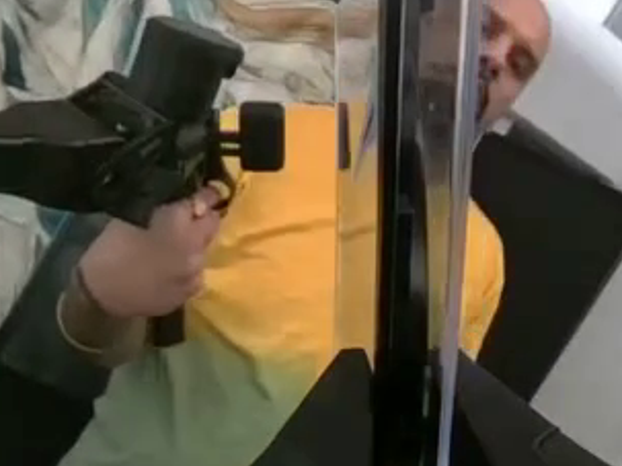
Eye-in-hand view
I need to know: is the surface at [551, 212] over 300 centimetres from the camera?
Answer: No
